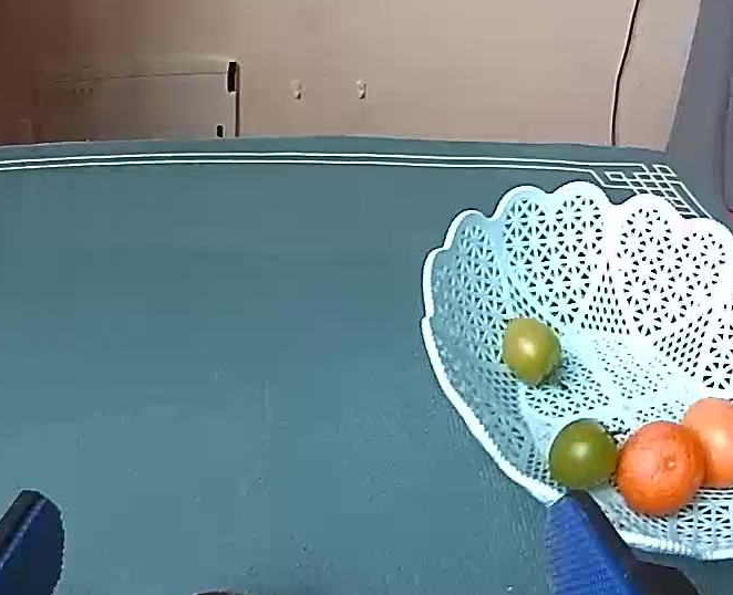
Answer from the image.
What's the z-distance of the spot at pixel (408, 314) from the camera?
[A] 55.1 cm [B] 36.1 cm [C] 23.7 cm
B

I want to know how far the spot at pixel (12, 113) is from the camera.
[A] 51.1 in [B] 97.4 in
A

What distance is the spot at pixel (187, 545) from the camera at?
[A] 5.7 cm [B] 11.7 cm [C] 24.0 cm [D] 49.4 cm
C

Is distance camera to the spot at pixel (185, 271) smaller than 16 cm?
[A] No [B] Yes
A

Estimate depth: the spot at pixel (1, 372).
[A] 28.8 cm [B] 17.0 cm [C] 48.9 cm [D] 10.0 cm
A

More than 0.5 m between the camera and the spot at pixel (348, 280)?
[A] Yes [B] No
B

